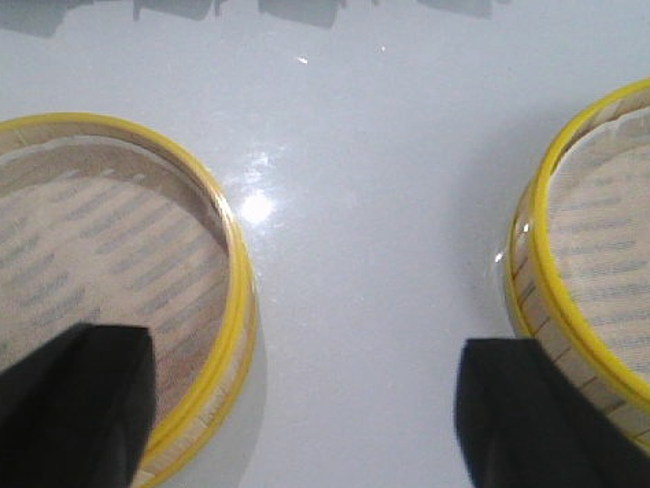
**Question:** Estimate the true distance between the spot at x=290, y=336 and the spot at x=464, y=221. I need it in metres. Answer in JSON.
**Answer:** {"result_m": 0.134}

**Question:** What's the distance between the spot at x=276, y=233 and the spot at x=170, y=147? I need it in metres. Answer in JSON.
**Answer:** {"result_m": 0.091}

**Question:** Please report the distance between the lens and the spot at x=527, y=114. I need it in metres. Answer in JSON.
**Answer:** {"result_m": 0.468}

